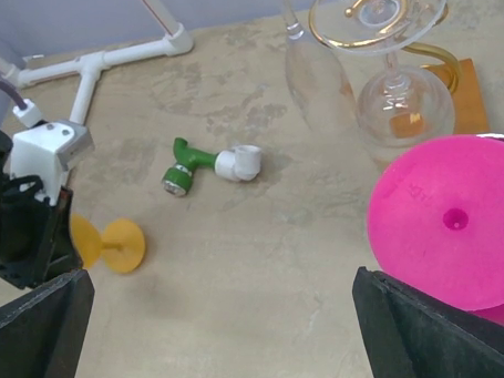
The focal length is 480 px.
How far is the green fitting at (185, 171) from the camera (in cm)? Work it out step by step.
True size: about 6.9 cm
Opposite edges: (175, 194), (195, 150)
Apparent size = sqrt((195 - 175)^2 + (194 - 150)^2) = 48 px
Distance = focal length * true size / apparent size = 480 * 6.9 / 48 = 69.0 cm
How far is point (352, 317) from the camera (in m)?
0.526
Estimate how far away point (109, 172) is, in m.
0.772
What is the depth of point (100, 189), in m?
0.764
